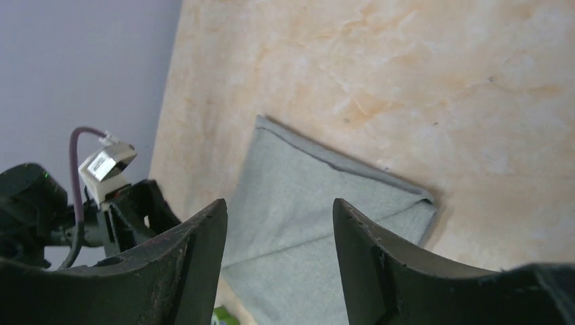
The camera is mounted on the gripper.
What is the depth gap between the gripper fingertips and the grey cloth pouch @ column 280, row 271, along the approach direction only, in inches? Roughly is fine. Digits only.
2
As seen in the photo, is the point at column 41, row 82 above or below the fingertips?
above
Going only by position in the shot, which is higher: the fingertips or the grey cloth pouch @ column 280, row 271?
the fingertips
